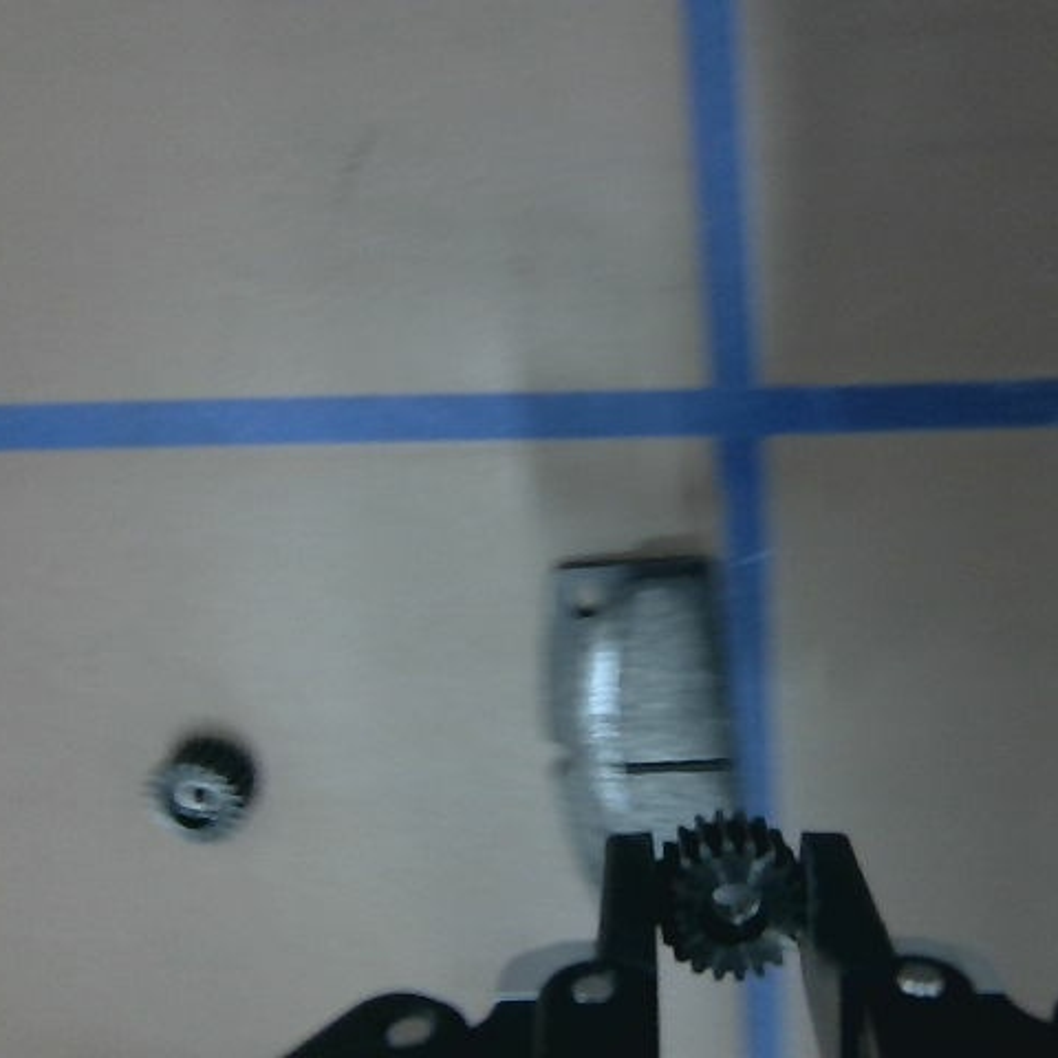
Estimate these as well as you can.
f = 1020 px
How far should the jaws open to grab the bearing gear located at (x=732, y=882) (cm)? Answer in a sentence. For the bearing gear located at (x=732, y=882), the width is 1.9 centimeters.
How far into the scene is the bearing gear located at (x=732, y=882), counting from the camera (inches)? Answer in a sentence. The camera sees the bearing gear located at (x=732, y=882) at a depth of 5.6 inches.
